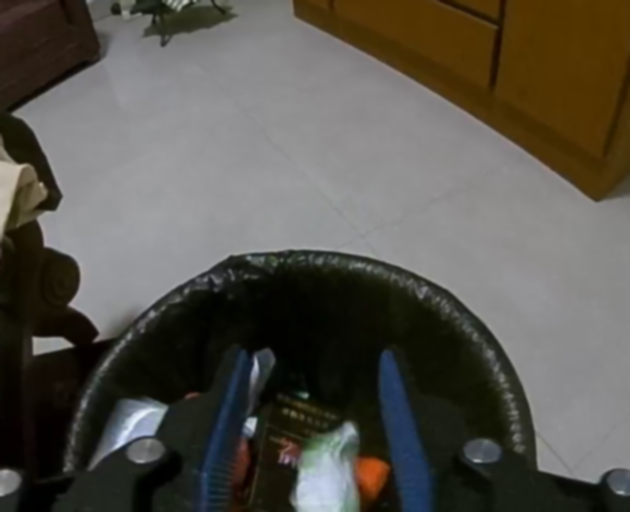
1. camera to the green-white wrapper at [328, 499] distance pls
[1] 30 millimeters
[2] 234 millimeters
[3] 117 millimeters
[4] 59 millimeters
2
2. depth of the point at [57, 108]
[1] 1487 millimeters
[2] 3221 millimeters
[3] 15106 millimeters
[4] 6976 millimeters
1
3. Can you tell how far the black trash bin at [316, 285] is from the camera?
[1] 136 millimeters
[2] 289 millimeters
2
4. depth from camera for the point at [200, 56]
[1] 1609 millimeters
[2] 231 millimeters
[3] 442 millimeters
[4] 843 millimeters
1
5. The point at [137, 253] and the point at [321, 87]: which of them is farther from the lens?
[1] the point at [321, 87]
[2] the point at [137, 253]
1
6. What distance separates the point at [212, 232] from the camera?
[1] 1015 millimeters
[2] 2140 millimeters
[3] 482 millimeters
1
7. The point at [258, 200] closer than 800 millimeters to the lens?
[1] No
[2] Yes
1
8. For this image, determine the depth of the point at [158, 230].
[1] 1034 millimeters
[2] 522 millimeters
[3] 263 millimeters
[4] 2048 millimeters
1
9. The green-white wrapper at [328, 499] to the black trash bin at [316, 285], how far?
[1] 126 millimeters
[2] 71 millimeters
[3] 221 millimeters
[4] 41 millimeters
1
